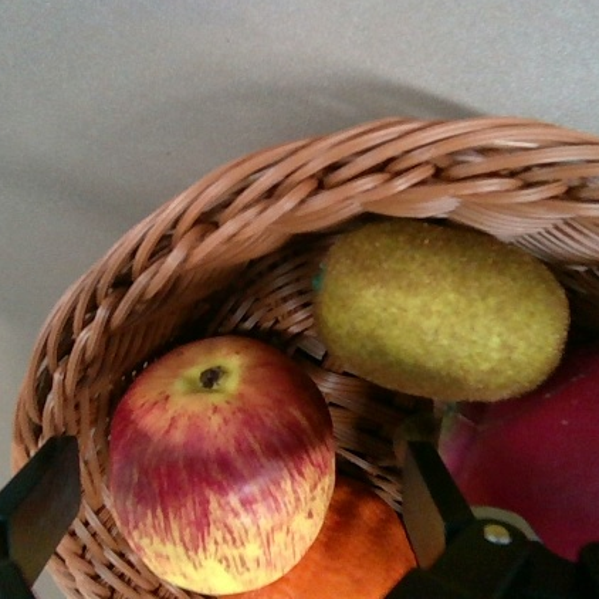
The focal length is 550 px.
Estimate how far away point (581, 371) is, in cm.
14.3
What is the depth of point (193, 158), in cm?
18.4
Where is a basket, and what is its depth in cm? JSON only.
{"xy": [246, 222], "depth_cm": 12.4}
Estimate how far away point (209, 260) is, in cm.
14.2
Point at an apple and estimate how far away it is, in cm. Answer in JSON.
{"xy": [220, 462], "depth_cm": 14.2}
